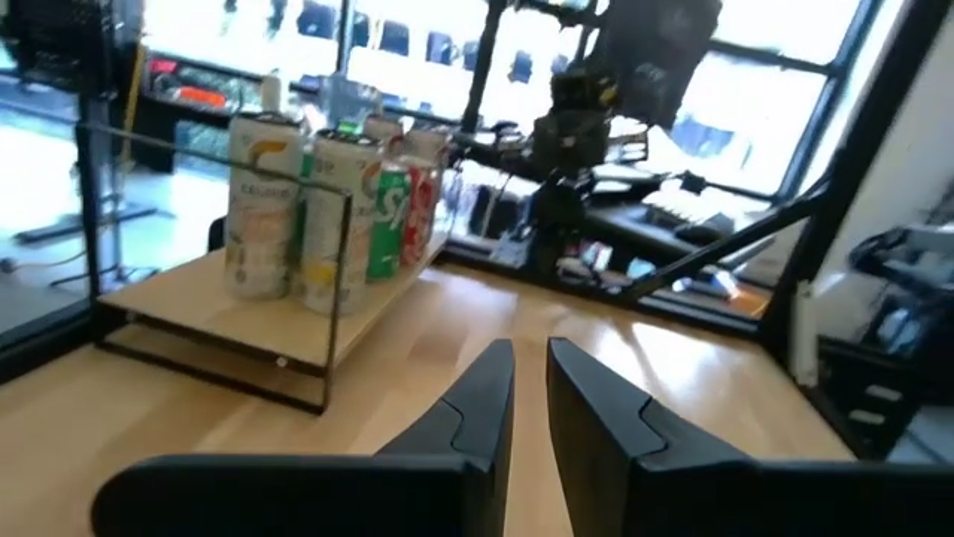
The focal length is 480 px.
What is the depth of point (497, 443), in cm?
6.2
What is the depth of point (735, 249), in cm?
69.1
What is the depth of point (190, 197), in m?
3.477
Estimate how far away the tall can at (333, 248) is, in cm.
41.6
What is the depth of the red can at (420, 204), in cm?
58.6
